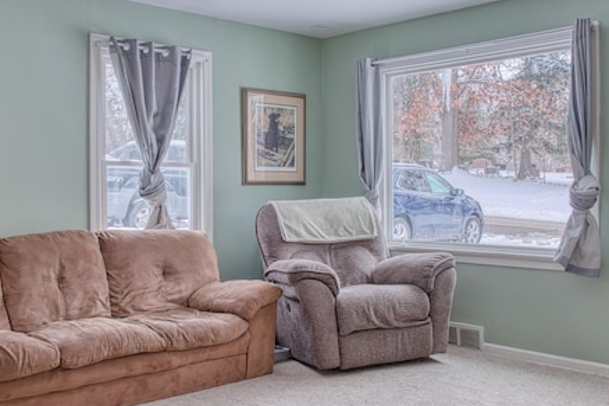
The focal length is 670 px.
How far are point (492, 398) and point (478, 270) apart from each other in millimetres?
1311

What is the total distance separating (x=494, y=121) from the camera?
188 inches

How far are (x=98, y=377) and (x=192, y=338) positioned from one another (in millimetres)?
543

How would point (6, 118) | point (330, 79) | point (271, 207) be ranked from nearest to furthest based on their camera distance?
point (6, 118)
point (271, 207)
point (330, 79)

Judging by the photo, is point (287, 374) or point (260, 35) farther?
point (260, 35)

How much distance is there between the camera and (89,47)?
14.1 ft

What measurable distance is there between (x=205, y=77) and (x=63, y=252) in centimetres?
176

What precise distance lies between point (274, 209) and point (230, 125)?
2.71 ft

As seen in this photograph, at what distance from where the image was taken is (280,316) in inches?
175

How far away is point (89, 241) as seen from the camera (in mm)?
3979

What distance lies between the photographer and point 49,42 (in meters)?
4.13

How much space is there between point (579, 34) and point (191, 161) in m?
2.69

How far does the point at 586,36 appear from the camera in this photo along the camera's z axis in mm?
4127

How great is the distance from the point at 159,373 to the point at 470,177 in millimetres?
2655

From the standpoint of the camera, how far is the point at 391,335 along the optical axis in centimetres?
415

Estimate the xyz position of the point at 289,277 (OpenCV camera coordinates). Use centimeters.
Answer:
(-9, 44, 404)

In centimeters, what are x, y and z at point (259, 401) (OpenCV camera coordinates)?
(-23, 102, 349)

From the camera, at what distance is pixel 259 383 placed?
12.5ft

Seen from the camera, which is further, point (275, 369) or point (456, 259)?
point (456, 259)

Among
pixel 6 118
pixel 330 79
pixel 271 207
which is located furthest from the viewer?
pixel 330 79

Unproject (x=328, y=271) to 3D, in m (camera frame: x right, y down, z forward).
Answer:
(0.14, 0.41, 4.05)

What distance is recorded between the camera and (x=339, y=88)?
5.66 m

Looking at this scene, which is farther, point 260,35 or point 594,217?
point 260,35
